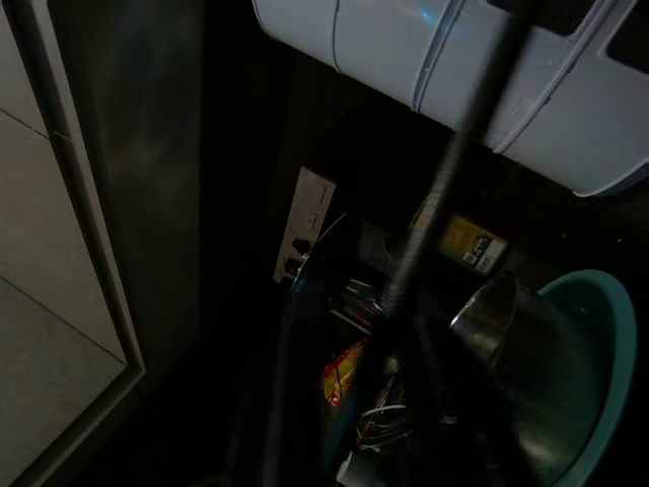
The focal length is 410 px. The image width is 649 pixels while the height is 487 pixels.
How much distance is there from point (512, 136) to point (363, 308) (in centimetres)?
31.6

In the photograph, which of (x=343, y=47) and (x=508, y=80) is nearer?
(x=508, y=80)

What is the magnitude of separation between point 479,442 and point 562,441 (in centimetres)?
20.1

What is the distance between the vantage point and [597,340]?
25.1 centimetres

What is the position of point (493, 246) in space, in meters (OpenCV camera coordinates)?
(0.256, 0.015, 0.622)

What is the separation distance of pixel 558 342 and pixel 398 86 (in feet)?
0.93

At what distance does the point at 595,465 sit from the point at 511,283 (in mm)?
106

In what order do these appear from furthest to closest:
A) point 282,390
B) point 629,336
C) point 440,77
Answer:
point 440,77
point 629,336
point 282,390

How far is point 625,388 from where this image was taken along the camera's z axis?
203mm

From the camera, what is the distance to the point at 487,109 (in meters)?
0.09

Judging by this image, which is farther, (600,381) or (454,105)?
(454,105)

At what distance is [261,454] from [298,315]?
0.03m

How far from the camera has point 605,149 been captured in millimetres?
343

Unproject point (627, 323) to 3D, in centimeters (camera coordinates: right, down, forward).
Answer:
(16.4, 4.7, 22.1)

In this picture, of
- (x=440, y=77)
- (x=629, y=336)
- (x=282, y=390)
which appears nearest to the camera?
(x=282, y=390)

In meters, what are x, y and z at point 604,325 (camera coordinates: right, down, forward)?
(0.175, 0.055, 0.254)

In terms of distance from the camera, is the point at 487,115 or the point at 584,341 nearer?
the point at 487,115

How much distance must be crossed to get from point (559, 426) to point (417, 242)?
183 millimetres

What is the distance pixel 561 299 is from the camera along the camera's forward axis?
0.31 m

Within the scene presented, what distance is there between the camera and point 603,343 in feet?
0.81

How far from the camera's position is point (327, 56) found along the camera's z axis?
1.452ft

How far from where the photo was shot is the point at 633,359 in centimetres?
20.5

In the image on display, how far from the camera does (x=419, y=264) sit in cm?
10.8
